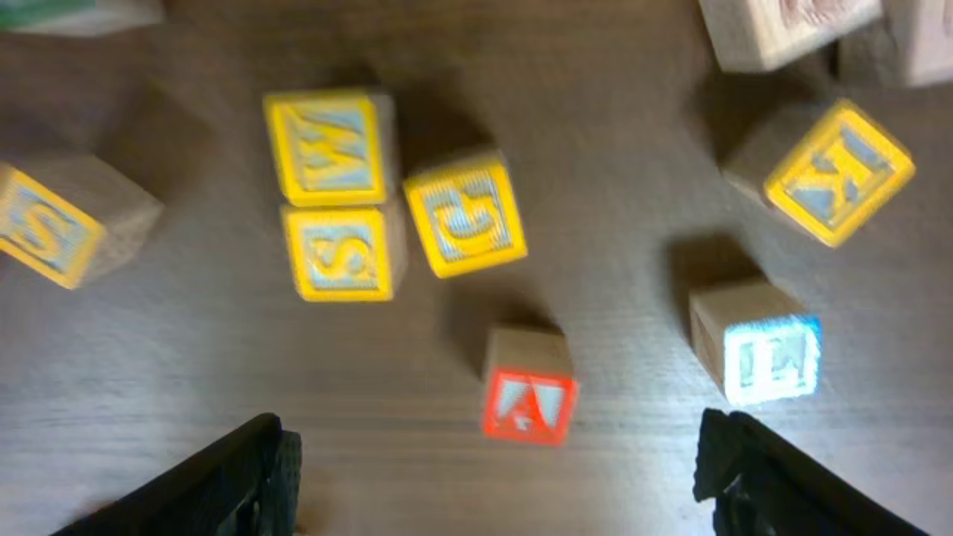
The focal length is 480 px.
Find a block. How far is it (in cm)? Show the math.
Pixel: (462, 200)
Edges: (451, 163), (480, 268)
Apparent size = sqrt((480 - 451)^2 + (268 - 163)^2) = 109 px
Physical size: about 3.4 cm
Depth = focal length * physical size / apparent size = 480 * 3.4 / 109 = 15.0 cm
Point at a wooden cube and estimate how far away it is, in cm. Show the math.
Pixel: (530, 374)
Edges: (524, 442), (538, 331)
Apparent size = sqrt((538 - 524)^2 + (442 - 331)^2) = 112 px
Physical size: about 4.2 cm
Depth = focal length * physical size / apparent size = 480 * 4.2 / 112 = 18.0 cm
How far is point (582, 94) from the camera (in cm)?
16.3
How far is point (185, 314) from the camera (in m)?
0.202
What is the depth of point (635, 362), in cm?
20.1
